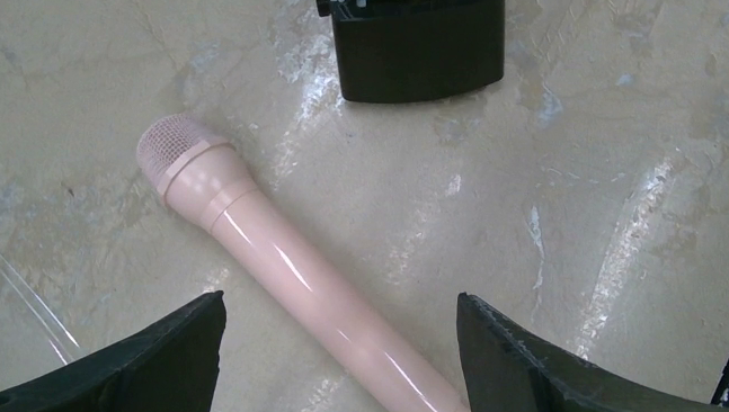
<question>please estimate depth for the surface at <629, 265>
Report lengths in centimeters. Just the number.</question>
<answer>26.2</answer>
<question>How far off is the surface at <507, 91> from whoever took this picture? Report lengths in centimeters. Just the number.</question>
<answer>28.6</answer>
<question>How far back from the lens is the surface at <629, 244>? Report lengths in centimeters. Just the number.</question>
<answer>26.4</answer>
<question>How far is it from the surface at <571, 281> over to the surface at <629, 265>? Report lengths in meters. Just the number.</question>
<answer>0.033</answer>
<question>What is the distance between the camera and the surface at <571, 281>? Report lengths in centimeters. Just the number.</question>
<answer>26.3</answer>
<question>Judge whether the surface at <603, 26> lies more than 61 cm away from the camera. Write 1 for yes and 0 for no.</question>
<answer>0</answer>
